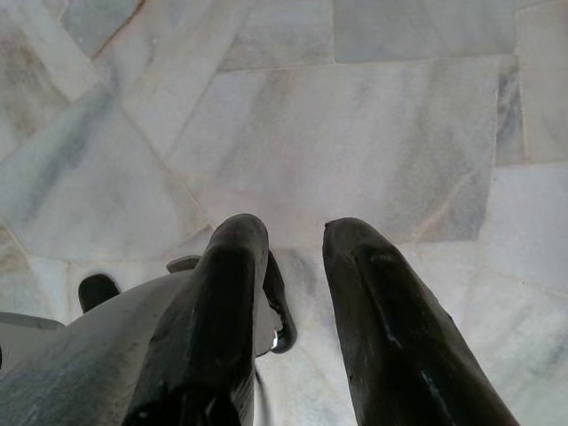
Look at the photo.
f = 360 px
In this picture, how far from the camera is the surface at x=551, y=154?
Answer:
Around 637 mm.
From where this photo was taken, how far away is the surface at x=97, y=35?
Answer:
Around 690 mm.
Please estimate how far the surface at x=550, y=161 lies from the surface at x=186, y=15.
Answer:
Around 719 mm.
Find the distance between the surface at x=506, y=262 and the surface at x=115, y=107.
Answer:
Around 771 mm.
